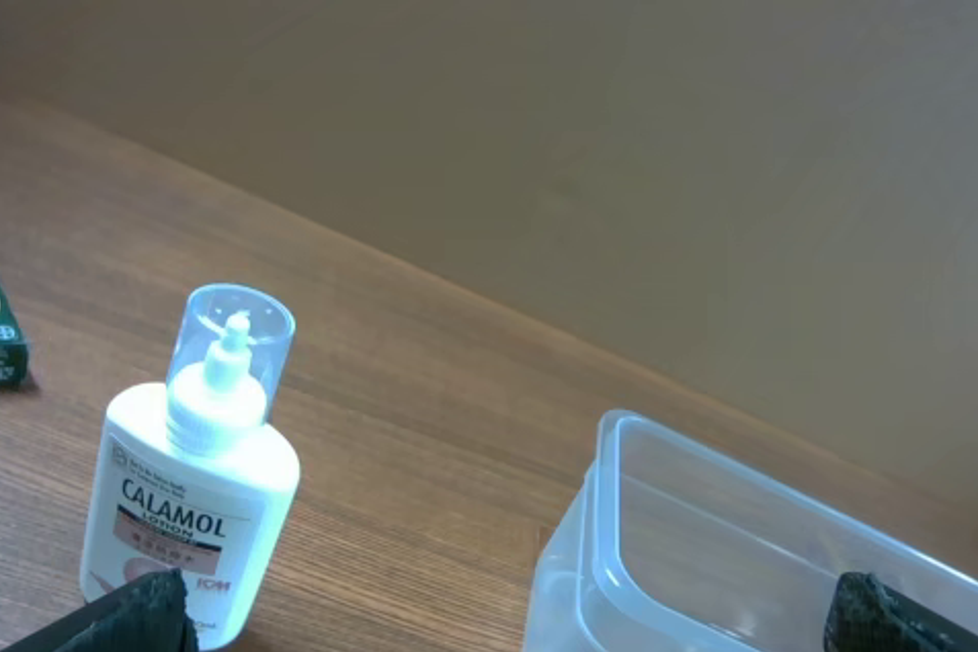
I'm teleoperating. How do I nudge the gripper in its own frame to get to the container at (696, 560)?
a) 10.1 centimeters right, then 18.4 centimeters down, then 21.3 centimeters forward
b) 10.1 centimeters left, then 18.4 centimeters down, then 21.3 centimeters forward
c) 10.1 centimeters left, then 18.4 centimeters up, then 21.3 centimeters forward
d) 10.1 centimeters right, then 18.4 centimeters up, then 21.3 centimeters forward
a
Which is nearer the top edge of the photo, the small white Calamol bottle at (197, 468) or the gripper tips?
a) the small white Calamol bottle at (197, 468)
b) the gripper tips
a
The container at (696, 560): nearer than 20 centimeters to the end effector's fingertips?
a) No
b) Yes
a
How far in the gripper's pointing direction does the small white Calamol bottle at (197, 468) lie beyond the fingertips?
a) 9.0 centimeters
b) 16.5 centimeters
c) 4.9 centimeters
a
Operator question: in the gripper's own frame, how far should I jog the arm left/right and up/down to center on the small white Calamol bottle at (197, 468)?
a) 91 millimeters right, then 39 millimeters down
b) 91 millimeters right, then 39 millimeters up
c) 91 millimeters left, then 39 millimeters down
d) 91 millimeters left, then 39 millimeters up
c
